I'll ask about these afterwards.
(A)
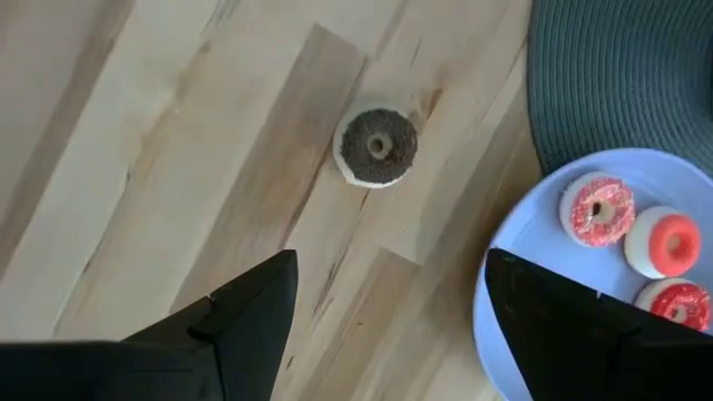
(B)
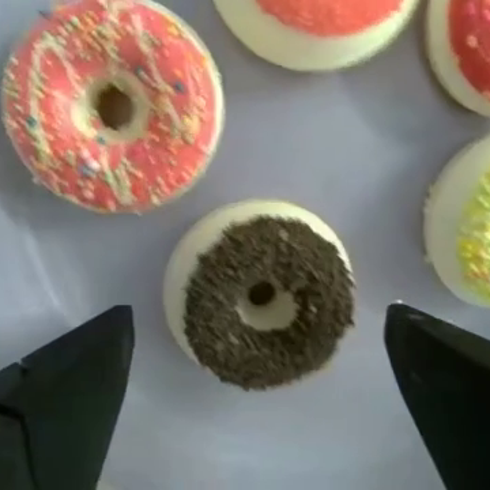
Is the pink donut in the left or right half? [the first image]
Right
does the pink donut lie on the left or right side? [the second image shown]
Left
